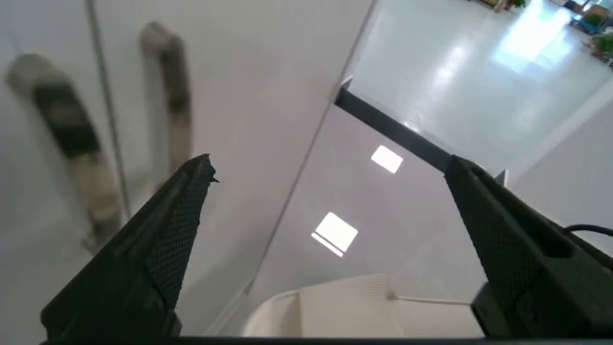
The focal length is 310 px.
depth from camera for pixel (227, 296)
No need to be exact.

Depth: 0.58 m.

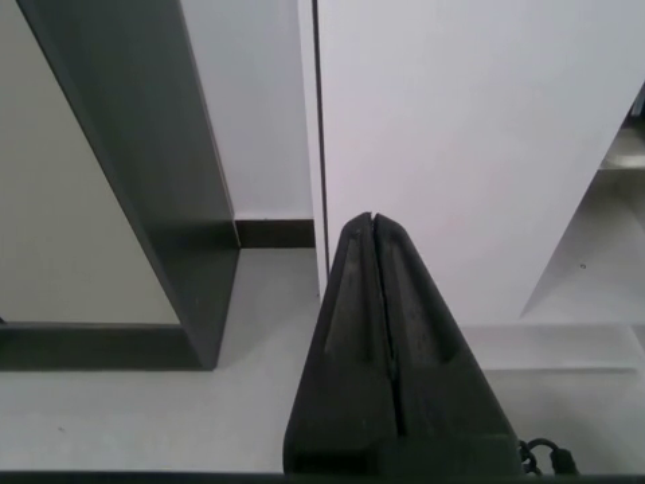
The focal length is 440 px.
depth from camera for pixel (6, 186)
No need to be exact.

Depth: 0.45 m.

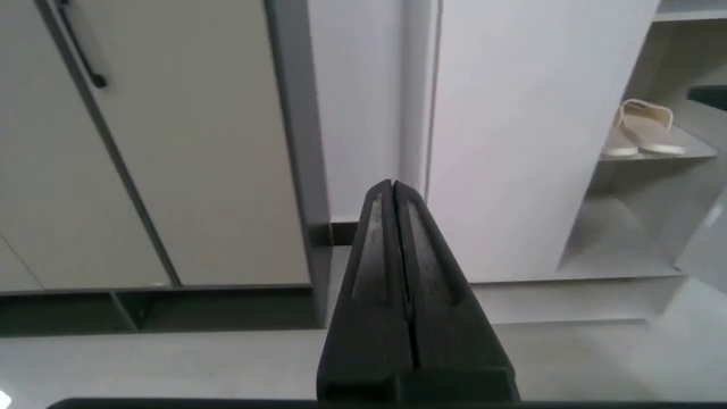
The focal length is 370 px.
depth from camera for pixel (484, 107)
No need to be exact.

Depth: 0.54 m.

